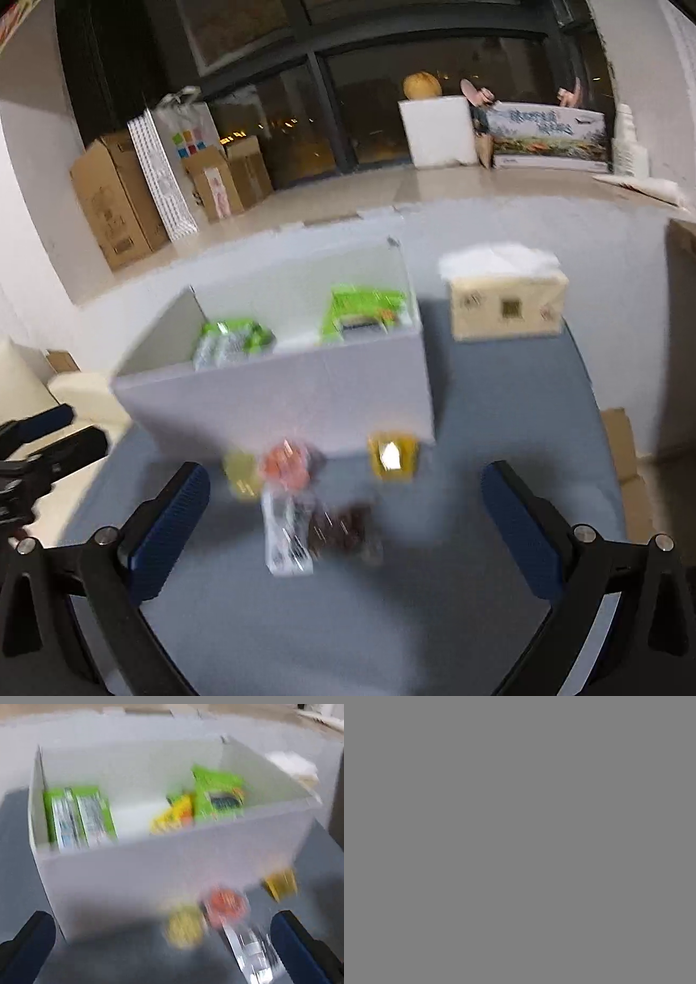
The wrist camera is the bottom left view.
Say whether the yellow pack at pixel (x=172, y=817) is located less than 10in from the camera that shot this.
no
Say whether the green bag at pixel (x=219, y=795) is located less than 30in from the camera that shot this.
yes
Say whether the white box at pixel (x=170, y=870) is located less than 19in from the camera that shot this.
yes
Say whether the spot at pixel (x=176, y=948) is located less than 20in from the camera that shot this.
yes
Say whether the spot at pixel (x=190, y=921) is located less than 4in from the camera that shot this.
no
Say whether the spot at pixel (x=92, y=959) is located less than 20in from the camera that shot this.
yes
